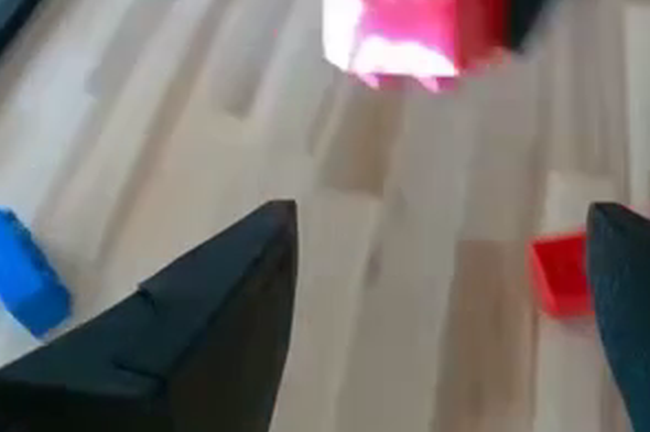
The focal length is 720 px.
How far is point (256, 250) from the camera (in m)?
0.087
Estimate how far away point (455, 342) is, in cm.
33.5
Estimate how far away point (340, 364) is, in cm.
33.2
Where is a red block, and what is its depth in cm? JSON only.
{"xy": [556, 252], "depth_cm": 33.7}
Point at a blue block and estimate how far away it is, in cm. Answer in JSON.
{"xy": [34, 294], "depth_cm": 32.9}
